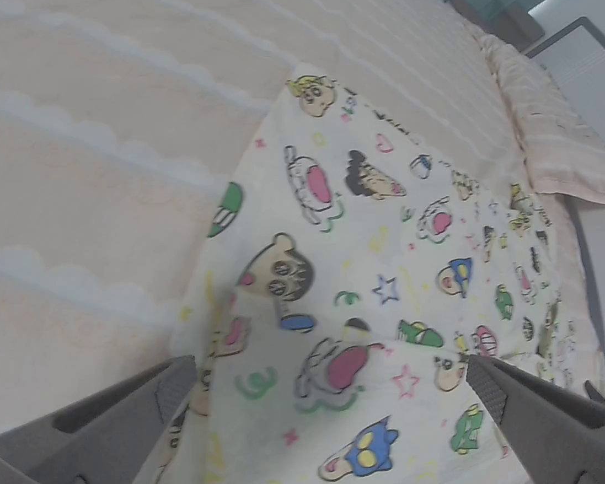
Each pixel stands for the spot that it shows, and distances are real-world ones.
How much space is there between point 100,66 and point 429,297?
0.30 meters

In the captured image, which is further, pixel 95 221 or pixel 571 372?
pixel 571 372

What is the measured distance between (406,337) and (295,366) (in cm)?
9.4

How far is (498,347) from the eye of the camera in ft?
0.84

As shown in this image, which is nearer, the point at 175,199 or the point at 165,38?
the point at 175,199

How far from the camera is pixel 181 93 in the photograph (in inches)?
6.67

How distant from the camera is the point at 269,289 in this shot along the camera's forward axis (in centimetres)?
15.7

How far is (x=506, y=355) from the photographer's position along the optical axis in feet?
0.84

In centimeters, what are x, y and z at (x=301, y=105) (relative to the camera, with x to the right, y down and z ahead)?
(-0.2, -10.9, 21.4)

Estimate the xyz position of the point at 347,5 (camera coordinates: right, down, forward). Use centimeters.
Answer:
(6.0, -34.7, 33.6)

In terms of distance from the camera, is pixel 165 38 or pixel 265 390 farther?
pixel 165 38

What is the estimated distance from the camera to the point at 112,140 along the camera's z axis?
0.461ft

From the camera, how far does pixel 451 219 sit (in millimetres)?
268

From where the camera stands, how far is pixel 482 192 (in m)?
0.32

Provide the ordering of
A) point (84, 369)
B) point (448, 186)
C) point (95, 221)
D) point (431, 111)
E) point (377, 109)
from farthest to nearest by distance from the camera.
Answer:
1. point (431, 111)
2. point (448, 186)
3. point (377, 109)
4. point (95, 221)
5. point (84, 369)

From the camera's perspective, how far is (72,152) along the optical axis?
128 mm

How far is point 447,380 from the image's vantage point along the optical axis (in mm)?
186

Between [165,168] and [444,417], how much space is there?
0.829 feet

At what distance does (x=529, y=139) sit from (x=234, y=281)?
754 mm

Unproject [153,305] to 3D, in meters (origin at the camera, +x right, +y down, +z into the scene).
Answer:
(-0.073, 0.031, 0.132)

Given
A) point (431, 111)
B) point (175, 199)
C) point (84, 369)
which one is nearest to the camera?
point (84, 369)

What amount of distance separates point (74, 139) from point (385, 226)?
217 millimetres

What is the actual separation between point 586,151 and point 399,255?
78.1 centimetres
